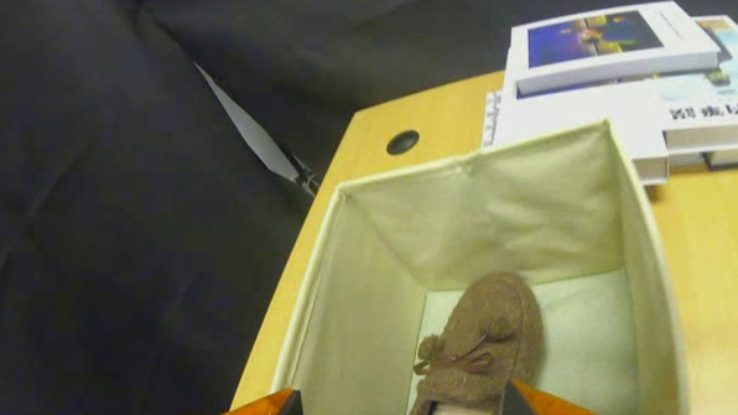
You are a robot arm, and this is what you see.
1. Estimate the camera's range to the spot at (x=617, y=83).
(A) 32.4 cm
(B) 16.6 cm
A
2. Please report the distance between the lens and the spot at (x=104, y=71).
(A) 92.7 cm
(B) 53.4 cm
B
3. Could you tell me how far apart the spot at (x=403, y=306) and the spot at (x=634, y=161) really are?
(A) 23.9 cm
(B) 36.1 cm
A
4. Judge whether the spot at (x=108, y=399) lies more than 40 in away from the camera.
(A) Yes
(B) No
B
